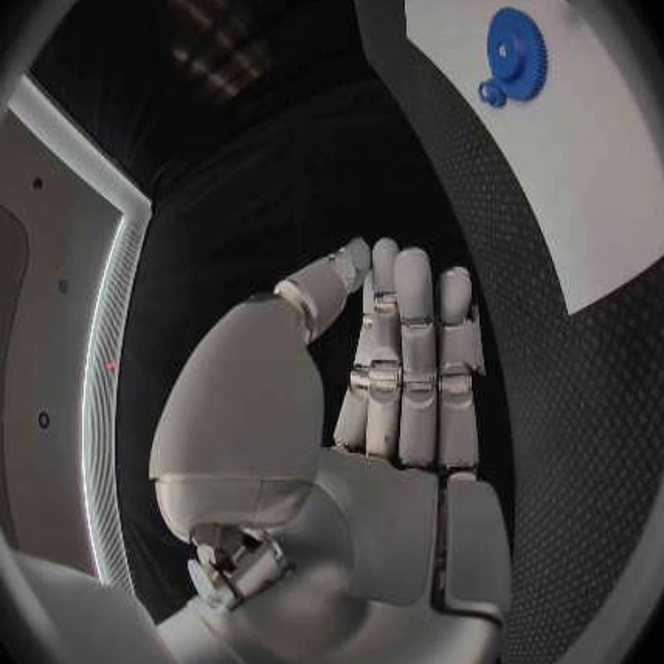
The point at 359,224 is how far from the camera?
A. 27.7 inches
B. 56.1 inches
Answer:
A.
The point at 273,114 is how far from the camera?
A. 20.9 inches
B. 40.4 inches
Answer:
B.
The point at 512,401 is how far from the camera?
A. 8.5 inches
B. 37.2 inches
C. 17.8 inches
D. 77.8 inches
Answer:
A.
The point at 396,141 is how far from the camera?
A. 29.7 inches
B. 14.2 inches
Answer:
A.
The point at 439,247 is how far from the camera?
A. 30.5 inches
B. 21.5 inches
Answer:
B.
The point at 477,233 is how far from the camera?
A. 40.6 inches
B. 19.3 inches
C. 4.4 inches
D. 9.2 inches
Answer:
D.
